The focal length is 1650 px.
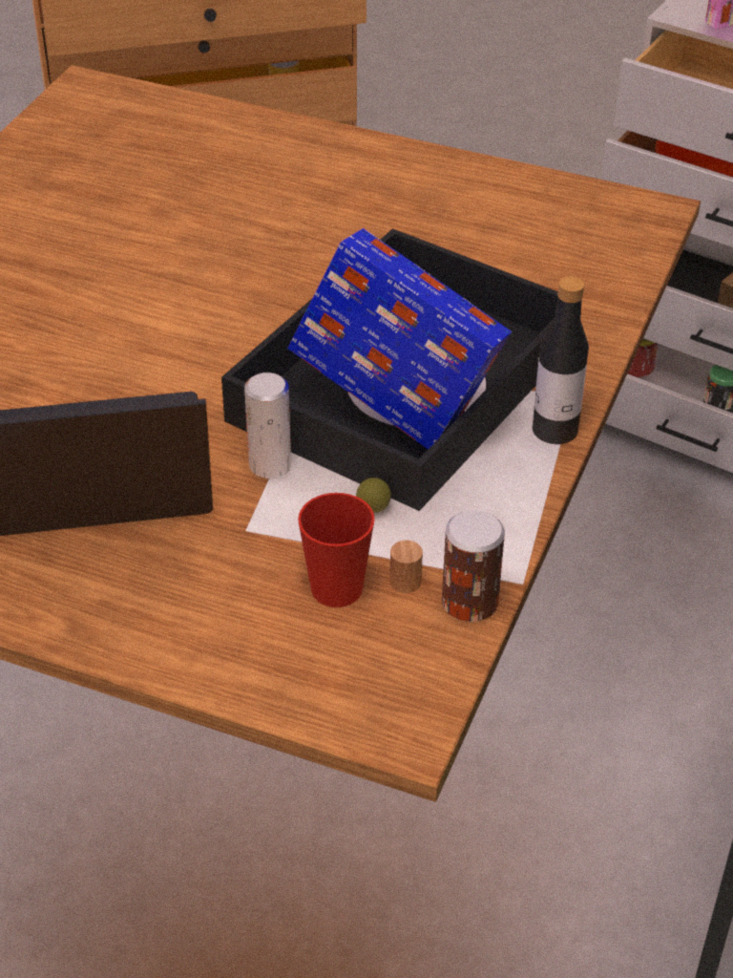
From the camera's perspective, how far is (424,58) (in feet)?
15.444

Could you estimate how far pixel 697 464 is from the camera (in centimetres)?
346.2

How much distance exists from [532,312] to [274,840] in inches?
41.12

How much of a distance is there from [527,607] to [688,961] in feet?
2.568

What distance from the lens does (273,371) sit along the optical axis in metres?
2.186

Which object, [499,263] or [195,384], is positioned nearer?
[195,384]

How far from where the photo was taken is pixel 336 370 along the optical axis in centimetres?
207.3

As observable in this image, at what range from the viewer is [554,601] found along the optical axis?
3.175m

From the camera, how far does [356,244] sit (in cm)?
200.6

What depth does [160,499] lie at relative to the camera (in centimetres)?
198.1

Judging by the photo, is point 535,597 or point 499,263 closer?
point 499,263

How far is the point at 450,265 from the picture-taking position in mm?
2304

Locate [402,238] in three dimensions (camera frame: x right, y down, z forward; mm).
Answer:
(50, -353, 2326)

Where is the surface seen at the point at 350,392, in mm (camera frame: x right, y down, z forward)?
(-20, -122, 2076)

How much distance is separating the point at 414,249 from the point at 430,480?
448 mm

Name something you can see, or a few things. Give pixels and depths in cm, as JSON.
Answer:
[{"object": "bottle", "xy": [561, 369], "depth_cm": 203.4}, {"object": "can", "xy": [472, 565], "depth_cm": 182.7}]

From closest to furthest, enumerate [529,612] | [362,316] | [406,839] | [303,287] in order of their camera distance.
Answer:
[362,316]
[303,287]
[406,839]
[529,612]

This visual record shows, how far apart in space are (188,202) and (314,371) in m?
0.456
